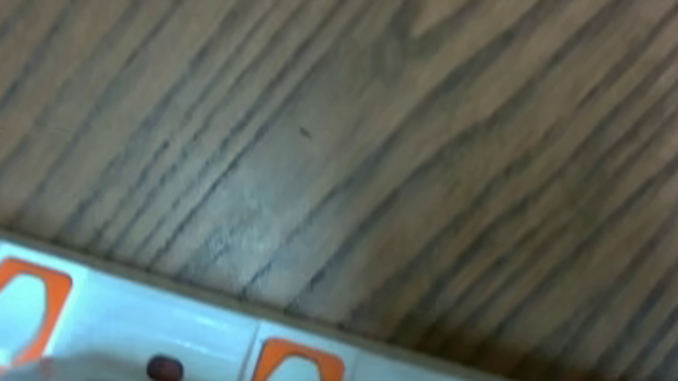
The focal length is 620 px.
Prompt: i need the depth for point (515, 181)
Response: 0.137 m

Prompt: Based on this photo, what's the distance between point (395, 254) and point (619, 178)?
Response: 0.051 m

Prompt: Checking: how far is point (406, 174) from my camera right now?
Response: 0.137 m

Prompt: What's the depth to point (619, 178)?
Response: 0.136 m

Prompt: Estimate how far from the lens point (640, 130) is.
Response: 0.137 m

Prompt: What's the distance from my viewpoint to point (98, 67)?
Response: 0.142 m

